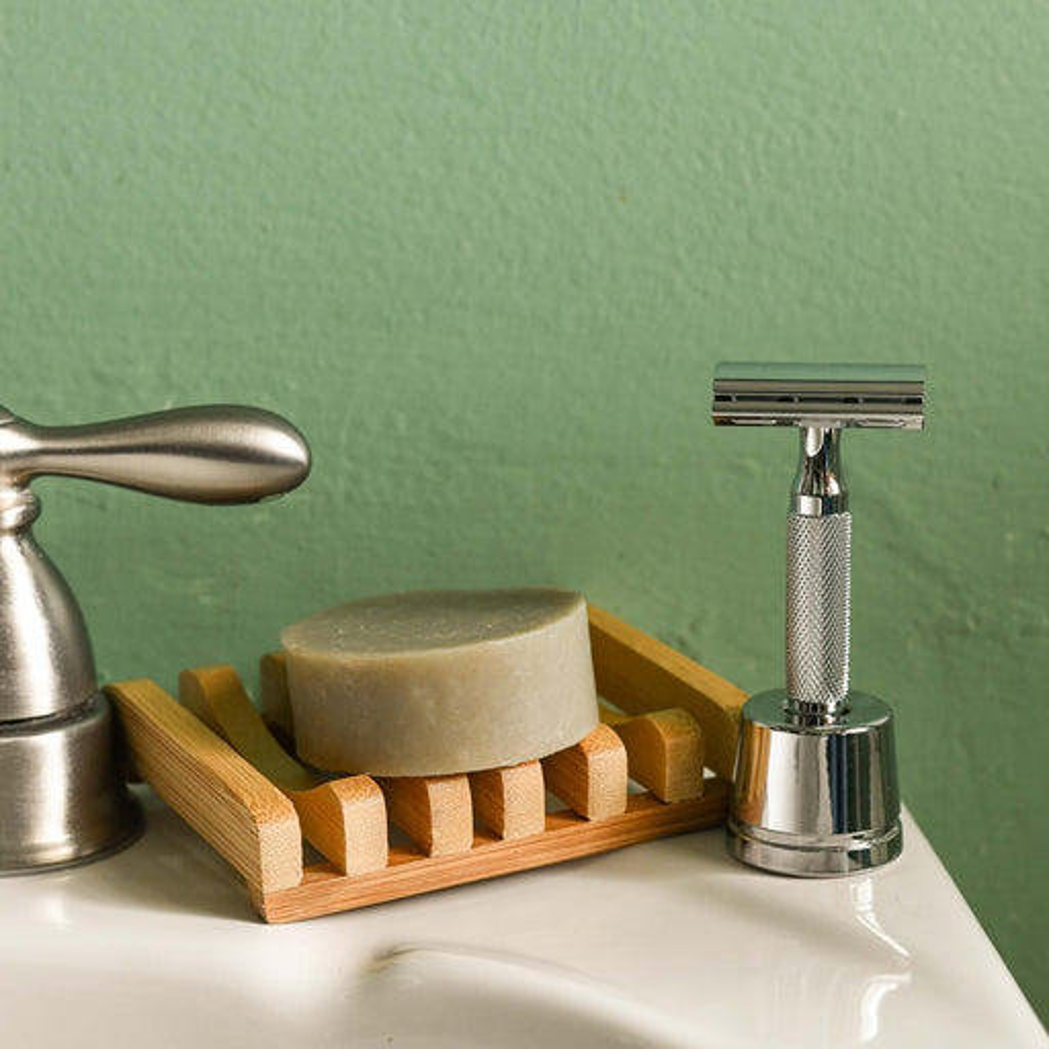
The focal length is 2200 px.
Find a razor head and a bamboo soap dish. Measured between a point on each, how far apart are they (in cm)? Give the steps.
Razor head: pixel (820, 396), depth ~ 44.4 cm
Bamboo soap dish: pixel (433, 812), depth ~ 45.0 cm
Difference in the image plane ~ 11.6 cm
Depth difference = 45.0 - 44.4 = 0.6 cm
Distance = sqrt(difference in the image plane**2 + depth difference**2) = sqrt(11.6**2 + 0.6**2) = 11.6 cm
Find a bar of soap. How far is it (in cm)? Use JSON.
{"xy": [441, 679], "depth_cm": 44.4}
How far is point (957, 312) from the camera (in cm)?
54.9
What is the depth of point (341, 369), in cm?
52.7
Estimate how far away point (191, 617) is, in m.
0.529
